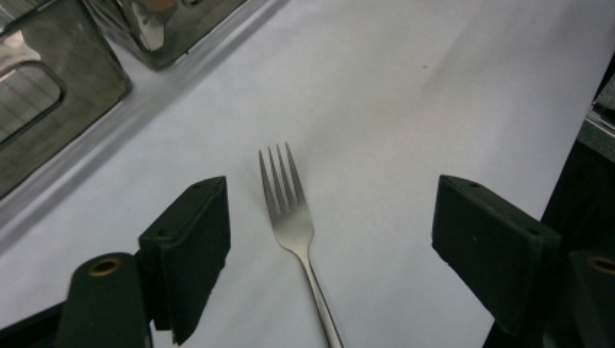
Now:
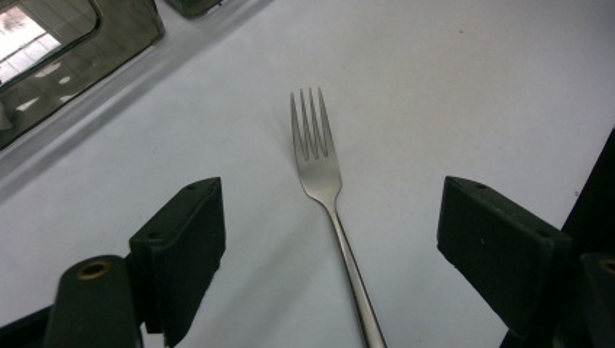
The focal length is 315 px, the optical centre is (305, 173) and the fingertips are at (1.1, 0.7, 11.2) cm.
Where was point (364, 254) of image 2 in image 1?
[337, 301]
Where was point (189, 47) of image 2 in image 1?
[158, 99]
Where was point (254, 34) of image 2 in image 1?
[222, 82]
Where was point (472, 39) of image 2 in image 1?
[435, 74]
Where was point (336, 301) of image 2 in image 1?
[310, 346]
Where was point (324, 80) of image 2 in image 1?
[293, 126]
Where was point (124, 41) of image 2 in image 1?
[93, 99]
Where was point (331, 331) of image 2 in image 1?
out of view
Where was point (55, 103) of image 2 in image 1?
[23, 172]
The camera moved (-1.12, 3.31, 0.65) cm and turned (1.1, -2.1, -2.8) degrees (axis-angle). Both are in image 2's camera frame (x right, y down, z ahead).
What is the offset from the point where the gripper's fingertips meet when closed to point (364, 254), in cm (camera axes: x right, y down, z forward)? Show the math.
Same point in image 1: (337, 301)
Lens distortion: small
With the camera's turn undone = (337, 301) rotated by (-1.1, 2.1, 2.8) degrees = (342, 310)
Parallax in y = 310 - 254 = 56 px
Pixels from centre = 310 - 173 = 137 px
Depth = (focal length · move down - pixels from centre · move ahead) / parallax = (315 · 3.31 - 137 · 0.65) / 56 = (1042.65 - 89.05) / 56 = 953.6 / 56 = 17.0 cm
Right of the camera = (x - centre x) · depth / focal length = (364 - 305) · 17.0 / 315 = 3.2 cm
Down from the camera = (y - centre y) · depth / focal length = (254 - 173) · 17.0 / 315 = 4.4 cm
From the fingertips = (right, down, depth) - fingertips = (3.2, 4.4, 17.0) - (1.1, 0.7, 11.2) = (2.1, 3.7, 5.8) cm
Would closing now pinch that exact spot? no
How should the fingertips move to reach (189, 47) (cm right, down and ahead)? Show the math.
Same point in image 1: (158, 99)
Lens distortion: small
With the camera's turn undone = (158, 99) rotated by (-1.1, 2.1, 2.8) degrees = (176, 100)
Parallax in y = 100 - 47 = 53 px
Pixels from centre = 100 - 173 = -73 px
Depth = (focal length · move down - pixels from centre · move ahead) / parallax = (315 · 3.31 - (-73) · 0.65) / 53 = (1042.65 - (-47.45)) / 53 = 1090.1 / 53 = 20.6 cm
Right of the camera ≈ -7.7 cm
Down from the camera ≈ -8.4 cm
From the fingertips = (right, down, depth) - fingertips = (-7.7, -8.4, 20.6) - (1.1, 0.7, 11.2) = (-8.8, -9.1, 9.4) cm
Would closing now pinch that exact spot? no
